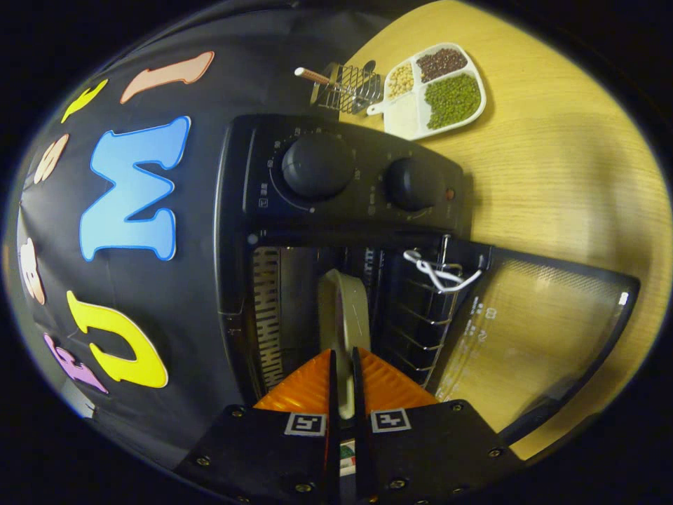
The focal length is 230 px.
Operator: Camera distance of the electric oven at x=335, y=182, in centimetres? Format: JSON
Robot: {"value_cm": 10.4}
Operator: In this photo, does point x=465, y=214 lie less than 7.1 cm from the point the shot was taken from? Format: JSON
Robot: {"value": false}
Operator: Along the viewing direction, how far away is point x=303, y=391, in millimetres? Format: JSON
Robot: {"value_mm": 86}
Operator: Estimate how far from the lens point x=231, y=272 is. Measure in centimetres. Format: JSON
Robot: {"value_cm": 10.3}
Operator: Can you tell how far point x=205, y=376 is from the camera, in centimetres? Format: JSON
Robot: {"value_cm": 45.2}
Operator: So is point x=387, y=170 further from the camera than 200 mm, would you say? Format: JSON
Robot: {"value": false}
